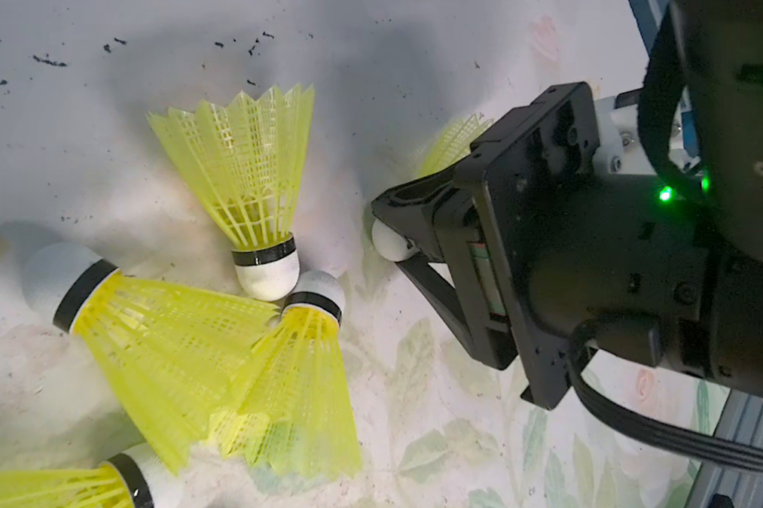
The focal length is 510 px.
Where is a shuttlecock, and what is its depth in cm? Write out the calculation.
Position in the image: (169, 339)
Opposite edges: (22, 275), (230, 392)
Apparent size = √((230 - 22)² + (392 - 275)²) = 239 px
Physical size ≈ 7.9 cm
Depth = focal length × physical size / apparent size = 510 × 7.9 / 239 = 16.9 cm
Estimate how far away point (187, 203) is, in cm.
21.1
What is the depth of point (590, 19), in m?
0.415
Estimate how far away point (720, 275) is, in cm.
12.8
